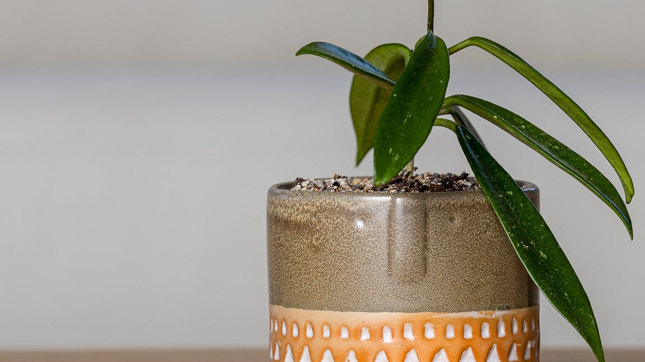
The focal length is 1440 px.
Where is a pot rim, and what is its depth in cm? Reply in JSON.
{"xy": [389, 196], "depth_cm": 63.3}
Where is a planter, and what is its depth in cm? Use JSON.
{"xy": [398, 316], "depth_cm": 63.5}
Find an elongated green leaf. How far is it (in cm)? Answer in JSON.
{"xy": [533, 243], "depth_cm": 62.1}
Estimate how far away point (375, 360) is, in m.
0.636
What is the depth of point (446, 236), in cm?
63.6
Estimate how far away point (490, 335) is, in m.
0.643
